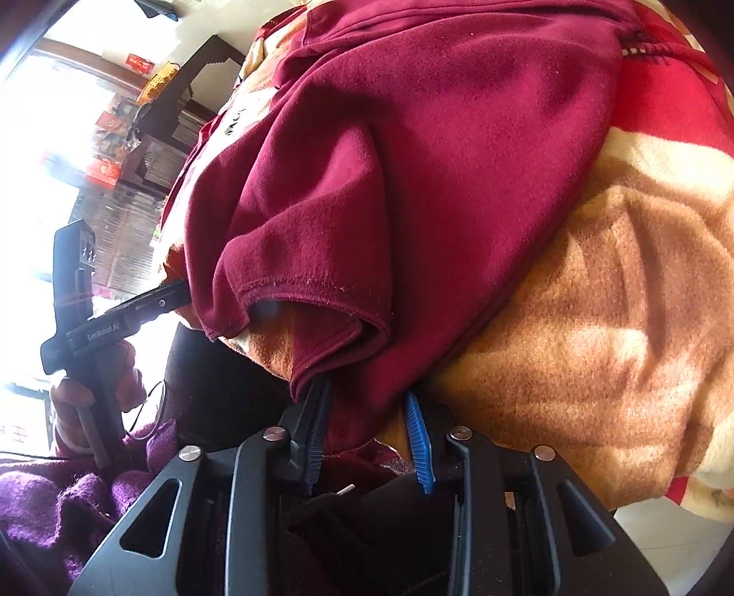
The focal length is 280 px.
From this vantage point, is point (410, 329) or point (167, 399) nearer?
point (410, 329)

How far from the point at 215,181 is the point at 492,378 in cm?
21.6

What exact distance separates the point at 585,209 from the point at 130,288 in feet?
8.798

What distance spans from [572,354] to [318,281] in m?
0.087

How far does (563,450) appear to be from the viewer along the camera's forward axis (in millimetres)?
67

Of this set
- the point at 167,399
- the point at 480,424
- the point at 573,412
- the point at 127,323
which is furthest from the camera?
the point at 167,399

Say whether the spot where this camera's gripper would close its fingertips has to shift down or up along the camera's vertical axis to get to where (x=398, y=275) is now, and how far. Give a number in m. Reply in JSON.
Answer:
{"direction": "up", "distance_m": 0.049}

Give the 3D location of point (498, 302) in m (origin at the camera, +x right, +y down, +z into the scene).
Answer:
(0.045, -0.002, 0.090)

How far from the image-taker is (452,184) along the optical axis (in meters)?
0.101

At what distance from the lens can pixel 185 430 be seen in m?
0.205

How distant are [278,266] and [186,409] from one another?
0.219m

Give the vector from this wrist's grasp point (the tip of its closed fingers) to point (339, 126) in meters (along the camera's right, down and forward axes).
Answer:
(-0.017, -0.137, 0.003)

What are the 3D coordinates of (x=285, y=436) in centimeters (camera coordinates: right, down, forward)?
(-2.4, 3.7, 7.4)

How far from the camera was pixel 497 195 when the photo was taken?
91 mm

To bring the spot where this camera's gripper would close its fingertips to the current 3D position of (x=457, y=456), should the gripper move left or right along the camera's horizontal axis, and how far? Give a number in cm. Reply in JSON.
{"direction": "right", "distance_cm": 2.4}

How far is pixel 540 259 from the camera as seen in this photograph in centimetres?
8.5

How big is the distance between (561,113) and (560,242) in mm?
59

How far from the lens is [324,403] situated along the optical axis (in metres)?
0.095

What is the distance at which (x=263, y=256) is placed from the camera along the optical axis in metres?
0.102

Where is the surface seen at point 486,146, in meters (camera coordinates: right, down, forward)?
(0.048, -0.065, 0.093)

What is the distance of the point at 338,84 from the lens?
0.121m

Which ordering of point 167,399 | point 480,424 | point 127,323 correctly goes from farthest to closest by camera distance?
1. point 167,399
2. point 127,323
3. point 480,424

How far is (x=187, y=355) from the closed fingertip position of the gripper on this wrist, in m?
0.235

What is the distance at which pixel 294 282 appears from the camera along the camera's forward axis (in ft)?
0.313

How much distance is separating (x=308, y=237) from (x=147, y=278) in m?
2.609

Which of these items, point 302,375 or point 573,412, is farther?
point 302,375
